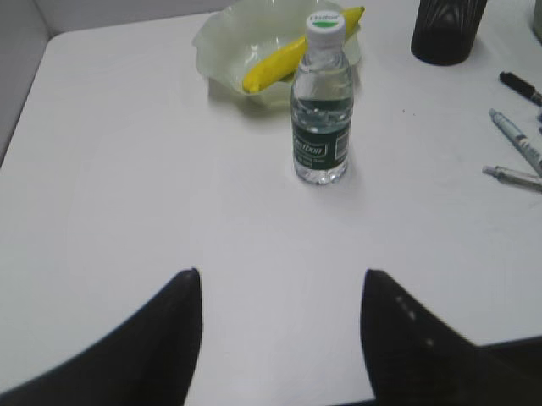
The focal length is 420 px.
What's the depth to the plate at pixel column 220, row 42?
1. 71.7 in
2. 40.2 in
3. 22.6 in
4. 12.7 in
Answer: 3
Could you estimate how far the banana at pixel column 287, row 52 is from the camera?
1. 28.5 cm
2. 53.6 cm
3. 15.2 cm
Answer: 2
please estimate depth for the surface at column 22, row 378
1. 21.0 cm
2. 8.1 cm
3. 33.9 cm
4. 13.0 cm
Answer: 3
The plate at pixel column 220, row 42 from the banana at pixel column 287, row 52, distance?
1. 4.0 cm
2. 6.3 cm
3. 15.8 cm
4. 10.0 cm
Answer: 4
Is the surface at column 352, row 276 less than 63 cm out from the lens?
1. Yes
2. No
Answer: 1
